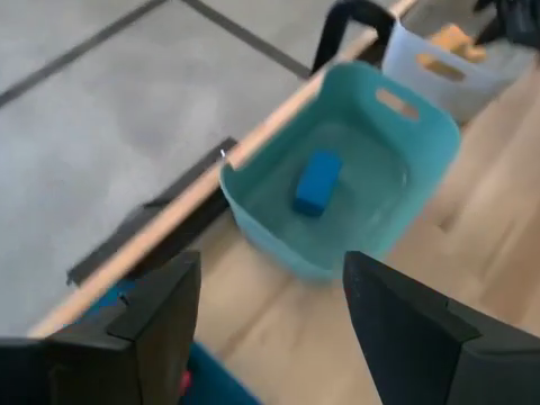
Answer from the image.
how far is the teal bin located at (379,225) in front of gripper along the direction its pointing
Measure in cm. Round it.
24 cm
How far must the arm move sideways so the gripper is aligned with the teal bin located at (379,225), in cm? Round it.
right 12 cm
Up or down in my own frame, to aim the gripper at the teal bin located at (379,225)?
down
